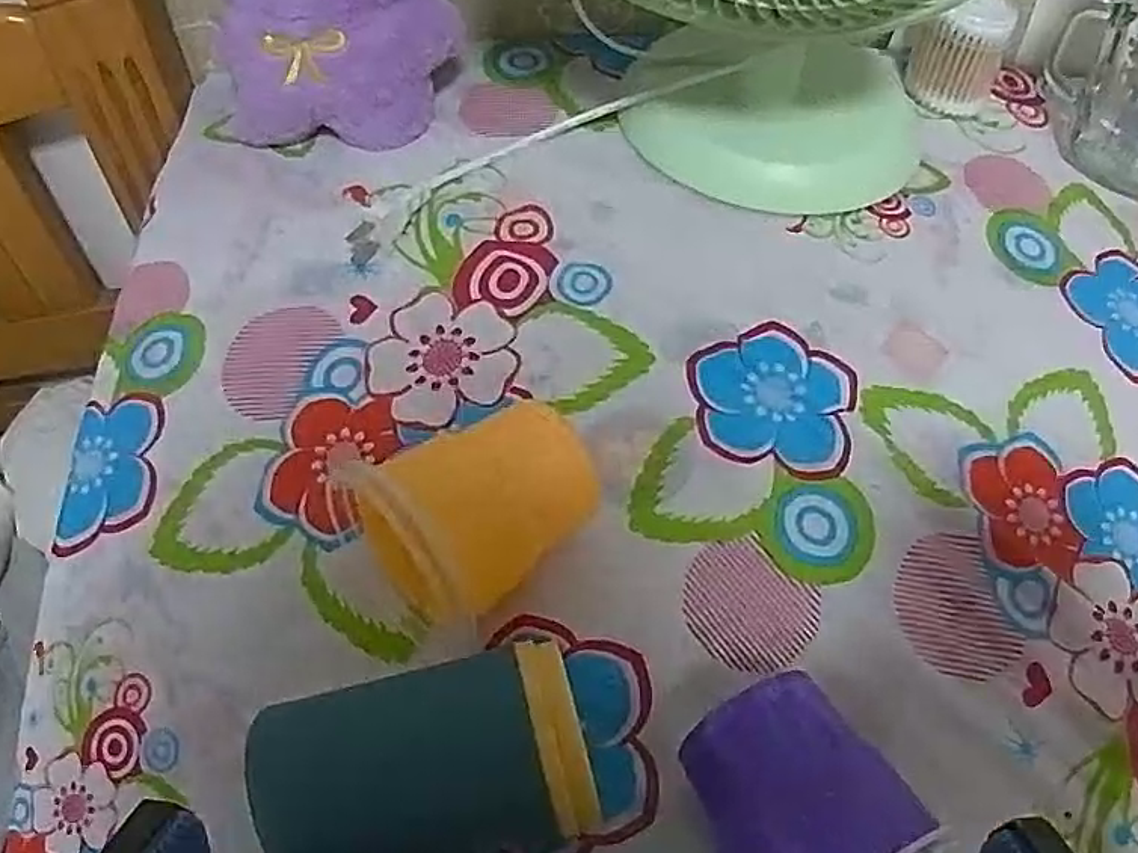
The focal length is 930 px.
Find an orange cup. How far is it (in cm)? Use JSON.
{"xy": [464, 517], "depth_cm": 31.2}
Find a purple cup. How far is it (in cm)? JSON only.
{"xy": [806, 809], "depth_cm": 26.6}
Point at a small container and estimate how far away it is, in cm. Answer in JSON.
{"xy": [957, 53], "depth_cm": 46.9}
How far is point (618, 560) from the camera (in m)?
0.371
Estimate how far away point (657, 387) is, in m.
0.408
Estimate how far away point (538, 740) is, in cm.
28.0
